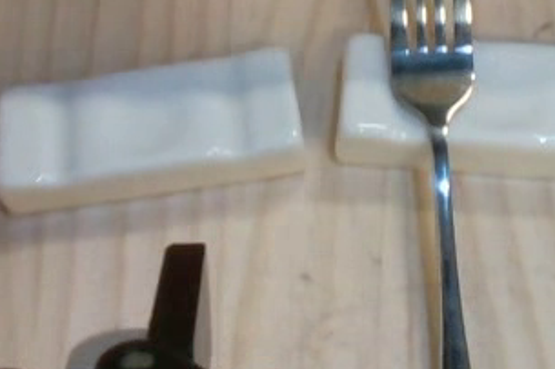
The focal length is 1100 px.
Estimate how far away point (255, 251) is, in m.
0.369
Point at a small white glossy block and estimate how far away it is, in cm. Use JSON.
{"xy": [182, 126], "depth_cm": 36.9}
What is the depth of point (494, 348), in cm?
34.8
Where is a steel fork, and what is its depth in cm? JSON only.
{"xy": [433, 75], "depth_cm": 35.9}
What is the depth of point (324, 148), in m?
0.380
